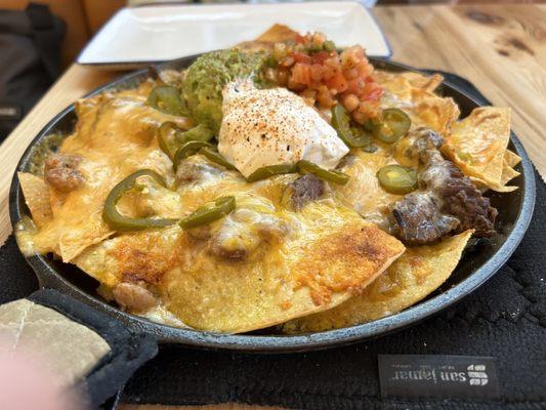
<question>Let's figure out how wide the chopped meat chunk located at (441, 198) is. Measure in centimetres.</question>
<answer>4.5 cm.</answer>
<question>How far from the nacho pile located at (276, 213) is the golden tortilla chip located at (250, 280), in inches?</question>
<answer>1.5 in.</answer>
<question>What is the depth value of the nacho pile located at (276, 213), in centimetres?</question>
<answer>37.6 cm.</answer>
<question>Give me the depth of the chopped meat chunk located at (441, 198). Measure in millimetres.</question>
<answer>397 mm.</answer>
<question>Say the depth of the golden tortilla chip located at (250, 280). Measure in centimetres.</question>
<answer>35.7 cm.</answer>
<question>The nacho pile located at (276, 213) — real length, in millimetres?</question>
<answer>261 mm.</answer>
